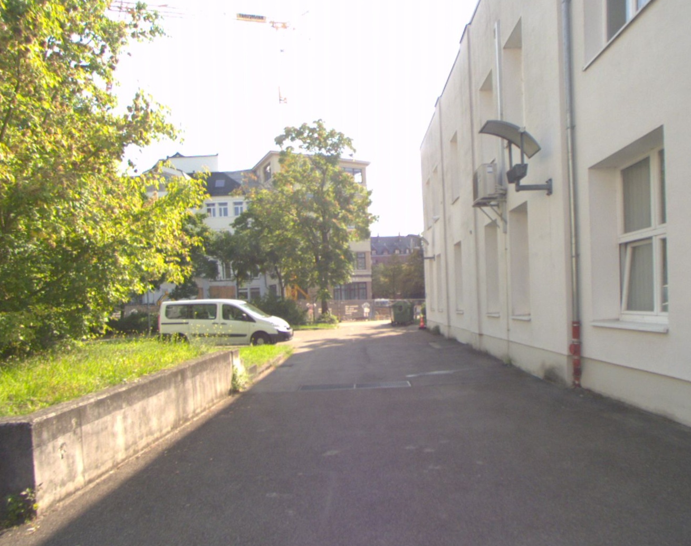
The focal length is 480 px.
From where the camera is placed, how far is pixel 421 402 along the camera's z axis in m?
7.93

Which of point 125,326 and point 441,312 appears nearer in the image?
point 441,312

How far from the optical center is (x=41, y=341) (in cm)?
826

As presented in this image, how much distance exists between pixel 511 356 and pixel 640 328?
3.92 metres

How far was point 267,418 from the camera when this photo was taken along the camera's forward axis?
718 cm

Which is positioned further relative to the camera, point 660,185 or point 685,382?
point 660,185

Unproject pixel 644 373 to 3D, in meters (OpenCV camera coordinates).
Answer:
(3.61, 1.20, 5.52)

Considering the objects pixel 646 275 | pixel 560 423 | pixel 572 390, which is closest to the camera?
pixel 560 423

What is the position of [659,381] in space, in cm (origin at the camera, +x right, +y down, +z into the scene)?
(362, 124, 527)

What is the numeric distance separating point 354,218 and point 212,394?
1030 inches

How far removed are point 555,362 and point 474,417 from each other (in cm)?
216

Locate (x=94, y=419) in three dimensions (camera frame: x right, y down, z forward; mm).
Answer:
(-2244, 1321, 4311)

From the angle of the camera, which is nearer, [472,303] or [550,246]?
[550,246]

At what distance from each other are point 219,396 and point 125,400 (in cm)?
300

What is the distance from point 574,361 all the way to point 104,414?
632 centimetres

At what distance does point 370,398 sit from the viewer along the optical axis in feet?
26.9

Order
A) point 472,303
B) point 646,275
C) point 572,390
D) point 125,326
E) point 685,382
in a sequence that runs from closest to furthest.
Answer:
point 685,382 → point 646,275 → point 572,390 → point 472,303 → point 125,326

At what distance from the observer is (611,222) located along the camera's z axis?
6.85 meters

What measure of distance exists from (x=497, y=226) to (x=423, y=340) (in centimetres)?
873

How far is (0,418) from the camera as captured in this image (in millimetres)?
4372

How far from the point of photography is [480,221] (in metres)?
12.7

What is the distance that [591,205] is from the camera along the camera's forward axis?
688cm

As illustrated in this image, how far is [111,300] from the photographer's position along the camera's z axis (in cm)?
945
